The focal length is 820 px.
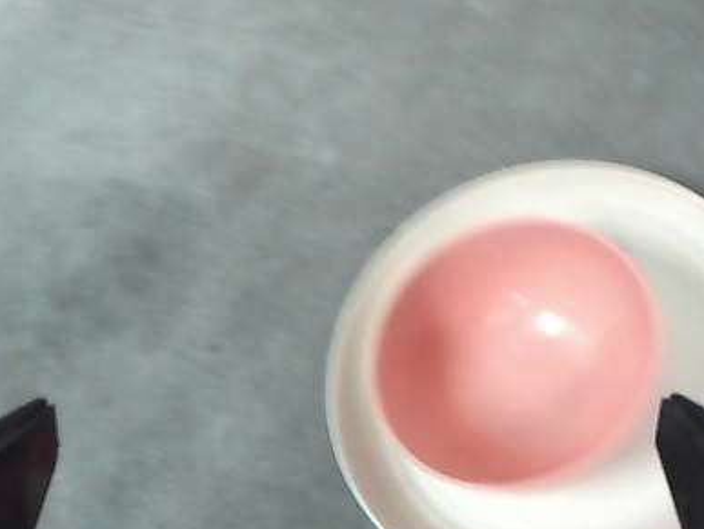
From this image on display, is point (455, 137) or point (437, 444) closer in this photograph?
point (437, 444)

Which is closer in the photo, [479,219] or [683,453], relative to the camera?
[683,453]

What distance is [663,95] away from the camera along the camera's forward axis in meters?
0.42

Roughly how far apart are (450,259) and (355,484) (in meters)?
0.11

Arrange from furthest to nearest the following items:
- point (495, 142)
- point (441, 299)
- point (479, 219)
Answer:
point (495, 142), point (479, 219), point (441, 299)

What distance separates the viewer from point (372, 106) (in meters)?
0.51

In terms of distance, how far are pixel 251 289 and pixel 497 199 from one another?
154 mm

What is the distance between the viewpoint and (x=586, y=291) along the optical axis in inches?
14.43

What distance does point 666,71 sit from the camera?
0.43 meters

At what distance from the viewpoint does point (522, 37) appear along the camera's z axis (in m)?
0.48

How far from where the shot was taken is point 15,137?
0.67 metres

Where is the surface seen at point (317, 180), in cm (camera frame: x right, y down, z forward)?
(-2.1, -5.1, 50.0)

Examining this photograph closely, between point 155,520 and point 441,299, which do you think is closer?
point 441,299

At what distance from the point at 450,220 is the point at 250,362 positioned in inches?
5.37

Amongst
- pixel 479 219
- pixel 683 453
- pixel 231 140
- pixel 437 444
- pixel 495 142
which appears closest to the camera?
pixel 683 453

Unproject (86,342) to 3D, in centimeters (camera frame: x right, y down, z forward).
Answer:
(-16.7, 4.9, 52.1)

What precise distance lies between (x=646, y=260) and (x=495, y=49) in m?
0.17

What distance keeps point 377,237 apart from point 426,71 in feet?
0.39

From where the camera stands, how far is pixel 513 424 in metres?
0.37

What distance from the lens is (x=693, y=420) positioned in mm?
112

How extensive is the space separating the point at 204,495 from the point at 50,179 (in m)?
0.31

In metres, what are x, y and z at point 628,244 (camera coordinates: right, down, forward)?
(0.131, -0.010, 0.390)

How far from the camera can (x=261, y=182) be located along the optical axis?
52.1 centimetres
